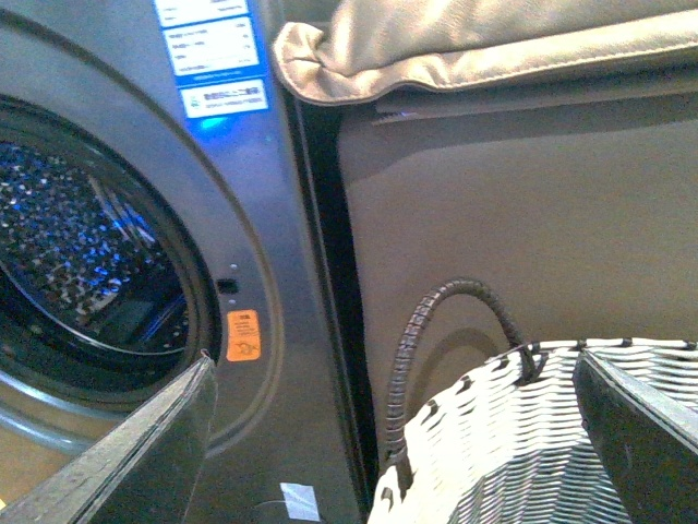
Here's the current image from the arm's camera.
For this image, determine the depth of the point at (263, 356). -> 447 millimeters
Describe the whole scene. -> A grey front-loading machine with a round glass door stands on the left, with several labels stuck to its front. On the right, a striped basket with a looped handle sits in front of a plain grey panel, and beige fabric hangs over the top. Two gripper fingers reach in from the lower left and lower right edges.
Which object has the greater depth, the basket at (513, 438) or the dark handle at (458, 288)? -> the basket
Compared to the point at (325, 94), how much farther from the lens is the point at (290, 462)? -> 235 millimeters
Is it more than 160 millimeters from the camera to the point at (147, 481)? (yes/no) -> no
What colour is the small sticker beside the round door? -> The small sticker beside the round door is orange.
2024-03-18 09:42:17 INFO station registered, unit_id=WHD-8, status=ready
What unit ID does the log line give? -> WHD-8
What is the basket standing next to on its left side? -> The basket is to the right of a front-loading machine with a round glass door.
